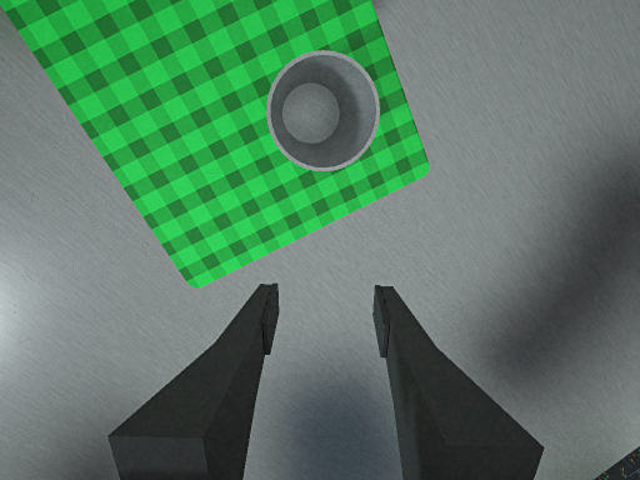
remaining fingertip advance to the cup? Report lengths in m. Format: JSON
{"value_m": 0.255}
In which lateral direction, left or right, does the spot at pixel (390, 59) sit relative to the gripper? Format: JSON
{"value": "right"}
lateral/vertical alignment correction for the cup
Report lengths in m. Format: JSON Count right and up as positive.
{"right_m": -0.006, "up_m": 0.052}
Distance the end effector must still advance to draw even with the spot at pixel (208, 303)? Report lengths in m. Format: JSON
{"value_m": 0.223}
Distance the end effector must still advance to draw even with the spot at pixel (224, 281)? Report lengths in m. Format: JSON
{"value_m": 0.229}
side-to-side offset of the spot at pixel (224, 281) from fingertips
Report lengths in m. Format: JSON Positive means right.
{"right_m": -0.111}
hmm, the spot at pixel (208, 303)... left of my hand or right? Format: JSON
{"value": "left"}
